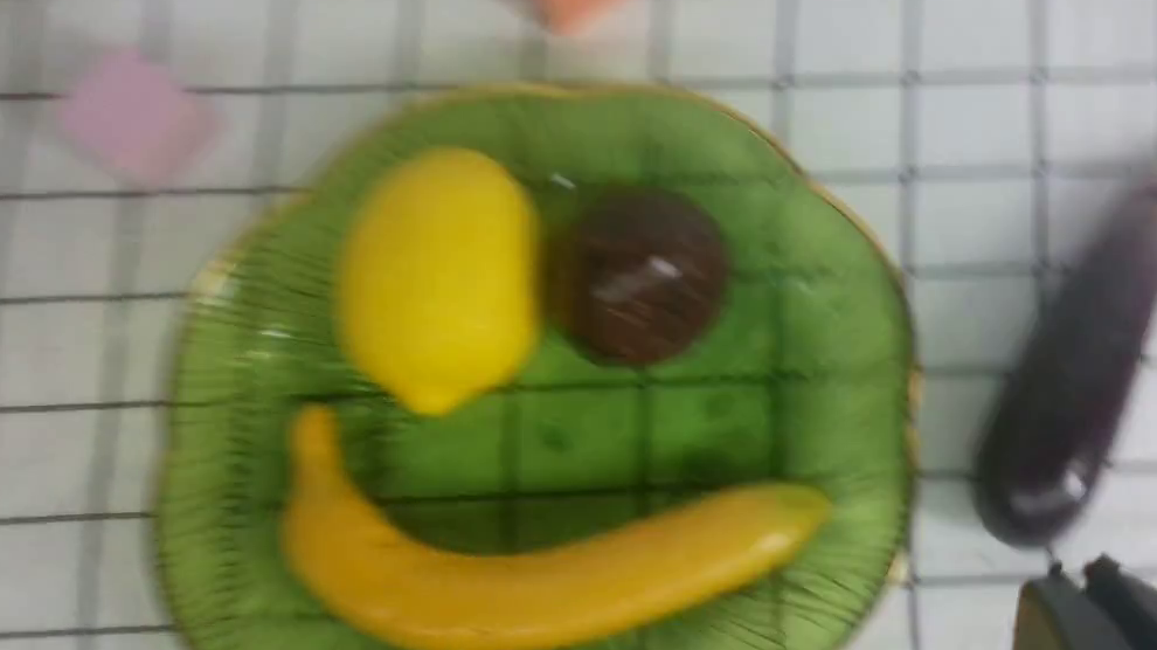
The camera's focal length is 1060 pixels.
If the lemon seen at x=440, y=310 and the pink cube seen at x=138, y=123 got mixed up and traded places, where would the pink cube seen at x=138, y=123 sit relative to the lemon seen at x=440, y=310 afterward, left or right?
right

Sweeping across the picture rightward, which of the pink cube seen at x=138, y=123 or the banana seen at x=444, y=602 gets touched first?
the pink cube

